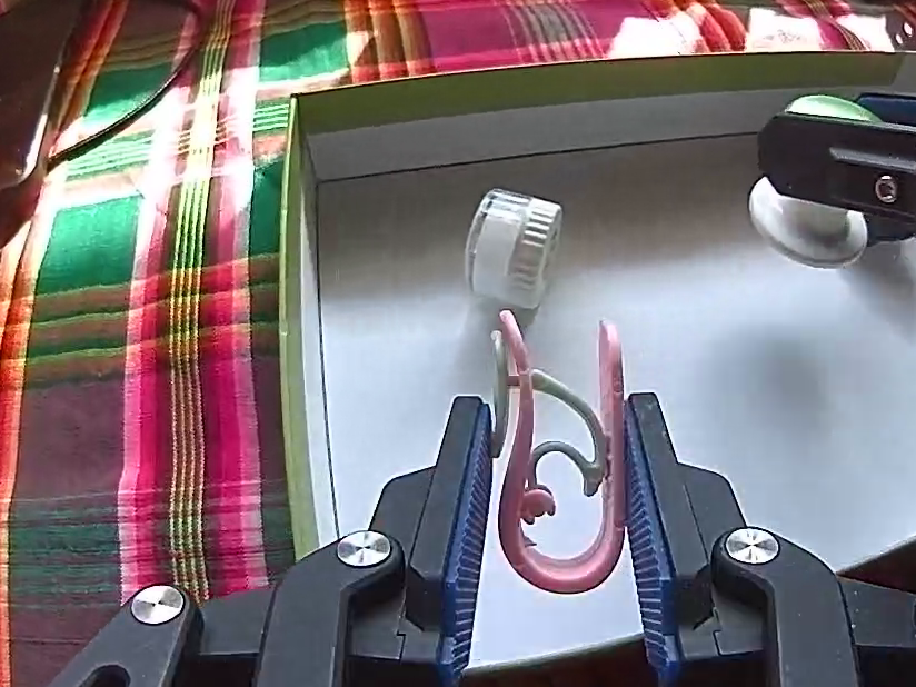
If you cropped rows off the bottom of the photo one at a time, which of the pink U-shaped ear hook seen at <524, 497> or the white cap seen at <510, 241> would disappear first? The pink U-shaped ear hook
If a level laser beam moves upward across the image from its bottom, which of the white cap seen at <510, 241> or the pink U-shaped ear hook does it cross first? The pink U-shaped ear hook
